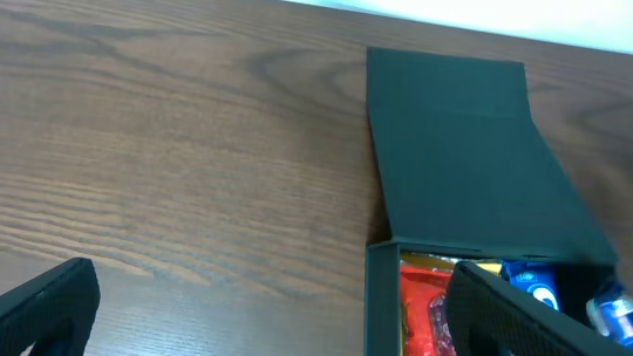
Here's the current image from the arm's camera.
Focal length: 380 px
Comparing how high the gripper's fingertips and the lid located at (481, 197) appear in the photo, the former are lower.
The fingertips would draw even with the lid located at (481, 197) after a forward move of 23.6 centimeters.
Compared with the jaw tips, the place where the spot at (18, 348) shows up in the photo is lower.
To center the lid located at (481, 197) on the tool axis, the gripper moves 20.5 centimeters right and 13.4 centimeters down.
